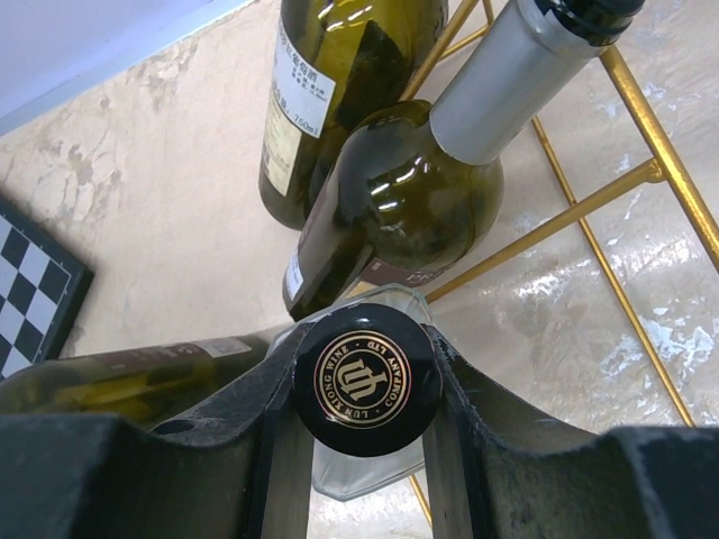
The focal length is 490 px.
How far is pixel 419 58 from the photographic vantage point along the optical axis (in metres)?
0.21

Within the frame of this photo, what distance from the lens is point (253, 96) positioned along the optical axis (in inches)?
17.24

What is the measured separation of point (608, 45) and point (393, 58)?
0.337 ft

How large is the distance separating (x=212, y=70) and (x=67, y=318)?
0.29 m

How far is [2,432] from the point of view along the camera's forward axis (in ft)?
0.12

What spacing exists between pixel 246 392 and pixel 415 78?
16.6 cm

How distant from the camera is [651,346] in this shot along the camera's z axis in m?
0.30

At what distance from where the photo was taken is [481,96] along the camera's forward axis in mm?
146

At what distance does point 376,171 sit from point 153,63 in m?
0.40

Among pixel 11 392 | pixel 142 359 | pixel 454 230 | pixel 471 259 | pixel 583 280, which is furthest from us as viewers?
pixel 471 259

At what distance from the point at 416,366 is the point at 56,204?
1.819 ft

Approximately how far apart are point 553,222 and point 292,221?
22.2cm

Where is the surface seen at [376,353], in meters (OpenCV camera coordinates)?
(0.004, 0.018, 0.106)

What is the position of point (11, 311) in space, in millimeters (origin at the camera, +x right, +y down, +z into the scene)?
(-370, 45, 524)

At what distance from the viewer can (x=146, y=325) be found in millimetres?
476

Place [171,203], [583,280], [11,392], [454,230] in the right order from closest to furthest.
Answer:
[454,230], [11,392], [583,280], [171,203]

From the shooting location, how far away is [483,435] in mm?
72

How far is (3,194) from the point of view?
57.0 cm

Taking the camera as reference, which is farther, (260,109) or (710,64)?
(260,109)

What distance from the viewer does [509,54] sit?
0.428 ft

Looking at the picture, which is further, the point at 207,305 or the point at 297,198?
the point at 207,305

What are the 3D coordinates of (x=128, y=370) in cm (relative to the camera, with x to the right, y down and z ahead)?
(-13.3, 5.8, 28.3)

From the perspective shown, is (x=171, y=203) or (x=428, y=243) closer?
(x=428, y=243)
